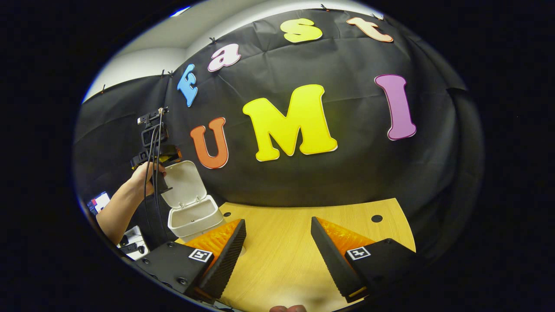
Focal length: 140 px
Need the closer of the spot at x=370, y=152 and the spot at x=331, y=218 to the camera.
Answer:
The spot at x=370, y=152.
Estimate the camera's range to the wooden desktop near x=286, y=242. [centimetres]
Answer:
48.4 centimeters.
Of the two, the spot at x=358, y=102 and the spot at x=335, y=184, which one is farther back?
Answer:
The spot at x=335, y=184.
i need the depth for the raised lid near x=185, y=184
[centimetres]
Answer:
46.5 centimeters.
In this picture, how far from the camera is the spot at x=279, y=120? [centimetres]
Answer:
54.8 centimeters.
How much distance separates the camera from the spot at x=308, y=63? [centimetres]
Answer:
43.5 centimeters.
